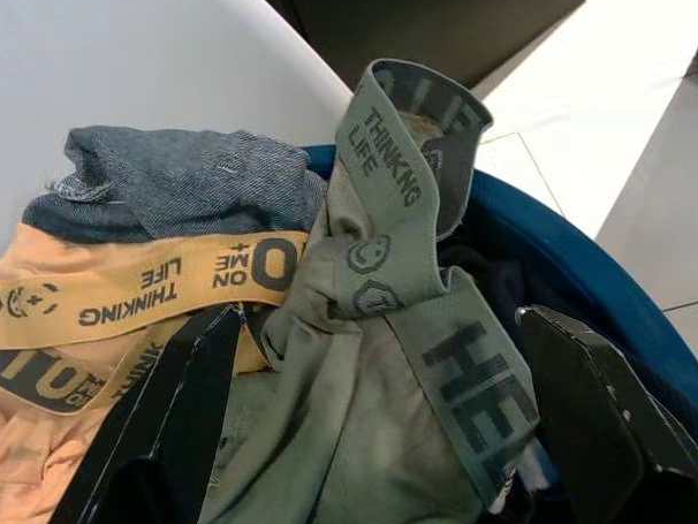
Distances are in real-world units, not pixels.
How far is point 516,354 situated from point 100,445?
0.096m

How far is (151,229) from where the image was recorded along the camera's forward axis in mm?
196

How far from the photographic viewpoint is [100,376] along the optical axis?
0.194 metres

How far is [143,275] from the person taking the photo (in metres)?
0.195

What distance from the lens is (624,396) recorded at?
0.244ft

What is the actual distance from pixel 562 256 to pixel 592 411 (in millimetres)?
94

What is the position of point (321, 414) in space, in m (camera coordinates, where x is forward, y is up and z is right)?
(0.133, -0.043, -0.008)

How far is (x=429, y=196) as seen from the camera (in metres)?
0.155

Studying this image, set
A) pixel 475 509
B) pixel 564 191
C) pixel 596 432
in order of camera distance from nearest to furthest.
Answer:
pixel 596 432 < pixel 475 509 < pixel 564 191

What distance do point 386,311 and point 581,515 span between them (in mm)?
76

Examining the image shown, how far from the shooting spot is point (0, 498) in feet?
0.603

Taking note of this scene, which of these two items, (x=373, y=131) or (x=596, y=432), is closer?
(x=596, y=432)

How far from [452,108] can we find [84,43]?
219mm

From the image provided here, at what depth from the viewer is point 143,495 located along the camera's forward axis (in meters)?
0.069

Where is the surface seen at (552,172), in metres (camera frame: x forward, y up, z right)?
(1.039, 0.199, 0.450)

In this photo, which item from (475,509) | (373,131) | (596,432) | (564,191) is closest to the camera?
(596,432)

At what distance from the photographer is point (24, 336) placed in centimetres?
19.4

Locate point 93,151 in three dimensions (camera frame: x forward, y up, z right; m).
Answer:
(0.206, 0.048, -0.112)

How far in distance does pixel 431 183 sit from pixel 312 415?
81 millimetres

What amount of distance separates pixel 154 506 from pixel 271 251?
0.121m

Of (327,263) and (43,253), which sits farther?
(43,253)

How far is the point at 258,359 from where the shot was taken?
17.5cm

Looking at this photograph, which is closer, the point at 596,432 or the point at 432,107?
the point at 596,432
